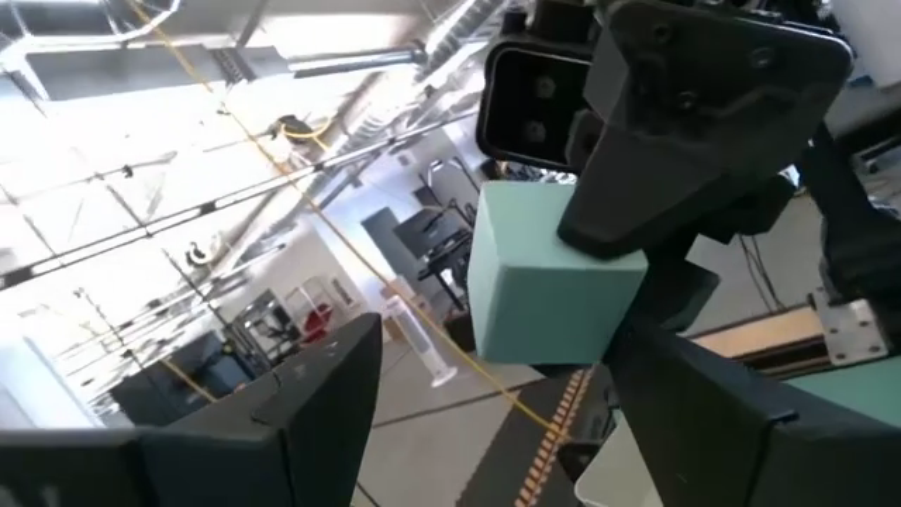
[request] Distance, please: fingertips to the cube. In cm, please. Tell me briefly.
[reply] Around 2.2 cm, I'd say.
